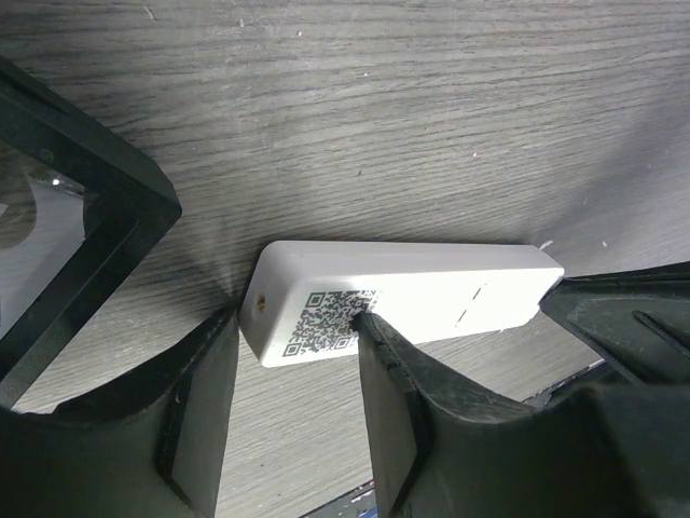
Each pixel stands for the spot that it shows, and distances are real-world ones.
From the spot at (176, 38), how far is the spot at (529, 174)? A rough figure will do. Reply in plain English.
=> The distance separating the spot at (176, 38) and the spot at (529, 174) is roughly 15cm.
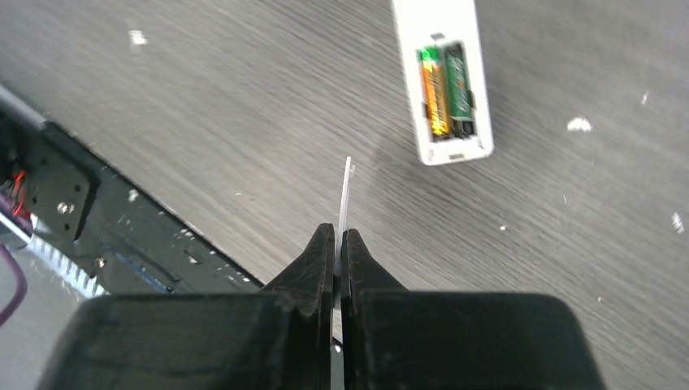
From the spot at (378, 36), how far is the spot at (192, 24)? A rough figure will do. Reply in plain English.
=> The distance separating the spot at (378, 36) and the spot at (192, 24) is roughly 13cm.
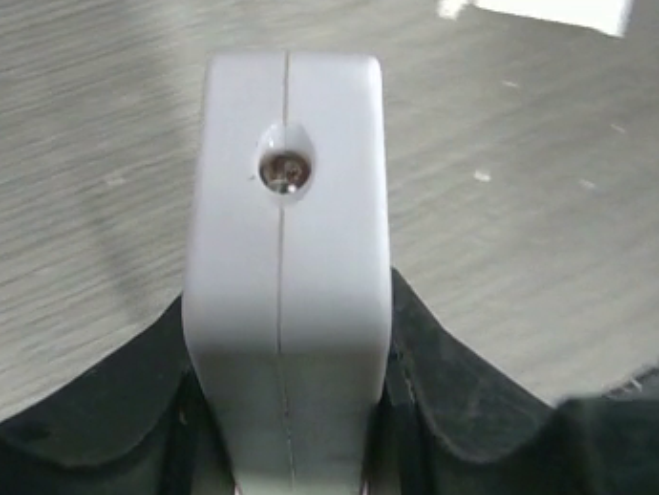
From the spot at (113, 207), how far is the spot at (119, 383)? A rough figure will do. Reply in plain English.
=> The distance separating the spot at (113, 207) and the spot at (119, 383) is roughly 15cm.
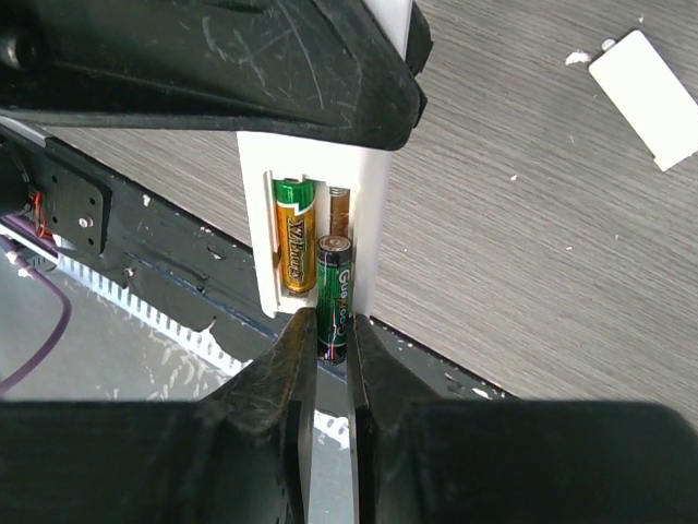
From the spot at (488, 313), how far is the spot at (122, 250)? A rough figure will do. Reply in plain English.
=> The distance separating the spot at (488, 313) and the spot at (122, 250) is roughly 30cm.
